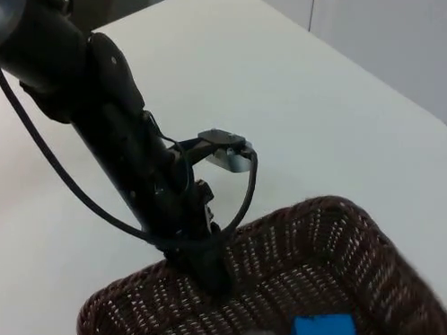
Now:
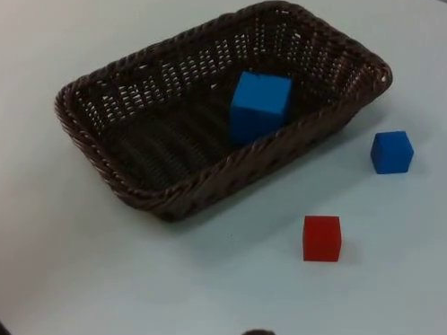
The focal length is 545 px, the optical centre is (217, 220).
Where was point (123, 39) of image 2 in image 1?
hidden
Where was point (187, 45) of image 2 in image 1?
[231, 248]
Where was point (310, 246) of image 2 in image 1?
out of view
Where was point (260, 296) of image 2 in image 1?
out of view
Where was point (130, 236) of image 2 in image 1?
out of view
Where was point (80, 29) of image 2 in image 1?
hidden
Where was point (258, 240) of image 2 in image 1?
out of view
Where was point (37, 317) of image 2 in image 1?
out of view
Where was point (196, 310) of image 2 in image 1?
out of view
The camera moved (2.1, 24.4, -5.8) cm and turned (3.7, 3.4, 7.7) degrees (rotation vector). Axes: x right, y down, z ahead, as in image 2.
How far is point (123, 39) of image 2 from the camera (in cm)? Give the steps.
In image 1: hidden, so can't triangulate
Depth by eye ≈ 70.8 cm
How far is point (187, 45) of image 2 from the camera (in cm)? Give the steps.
In image 1: (231, 248)
Lens distortion: small
Without the rotation = (231, 248) rotated by (-3.7, -3.4, -7.7) degrees = (205, 283)
Disparity in y = 283 − 45 = 238 px
Pixels from centre = 283 − 220 = 63 px
Depth = (focal length × move down − pixels from centre × move ahead) / disparity = (545 × 24.4 − 63 × (-5.8)) / 238 = (13298 − (-365.4)) / 238 = 13663.4 / 238 = 57.4 cm
